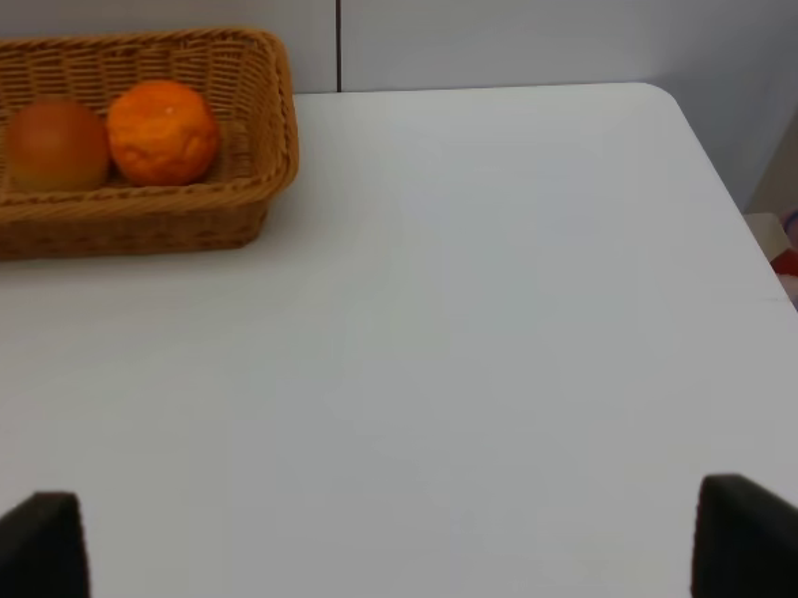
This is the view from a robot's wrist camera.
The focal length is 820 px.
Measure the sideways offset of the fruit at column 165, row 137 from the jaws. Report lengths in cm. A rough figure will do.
Left: 13 centimeters
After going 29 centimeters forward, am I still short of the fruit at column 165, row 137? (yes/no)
Yes
